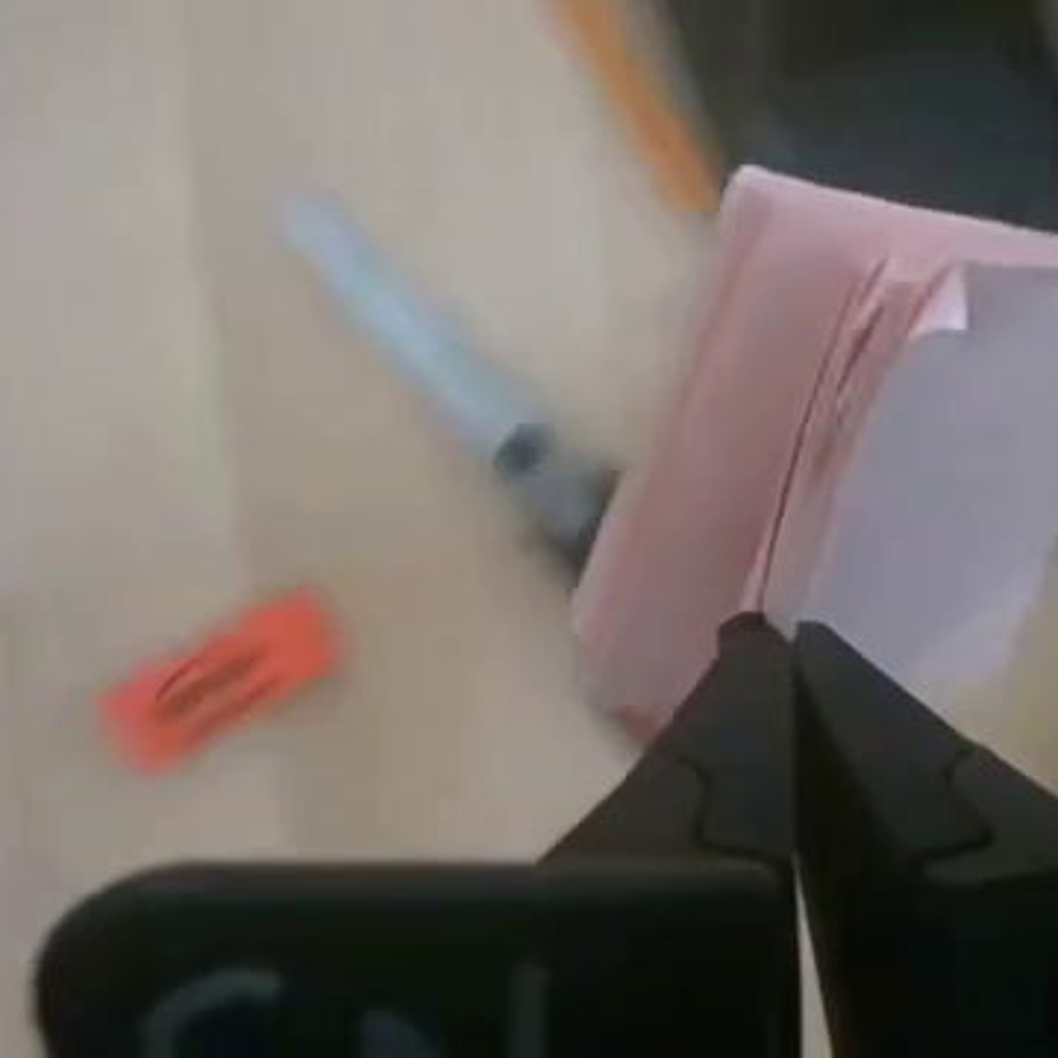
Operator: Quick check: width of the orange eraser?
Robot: 2.0 centimeters
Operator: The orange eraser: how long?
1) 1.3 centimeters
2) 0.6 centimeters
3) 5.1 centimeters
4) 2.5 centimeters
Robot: 3)
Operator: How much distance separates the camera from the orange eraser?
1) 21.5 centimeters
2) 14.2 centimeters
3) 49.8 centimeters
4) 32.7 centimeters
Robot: 1)
